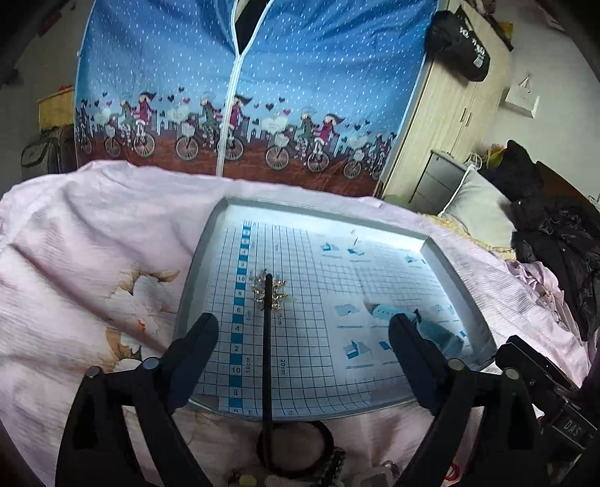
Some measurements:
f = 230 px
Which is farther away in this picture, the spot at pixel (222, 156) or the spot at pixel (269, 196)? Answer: The spot at pixel (222, 156).
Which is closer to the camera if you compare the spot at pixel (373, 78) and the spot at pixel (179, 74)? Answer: The spot at pixel (179, 74).
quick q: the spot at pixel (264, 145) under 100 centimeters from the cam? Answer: Yep.
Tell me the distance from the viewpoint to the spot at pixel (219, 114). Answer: ~68.9 centimeters.
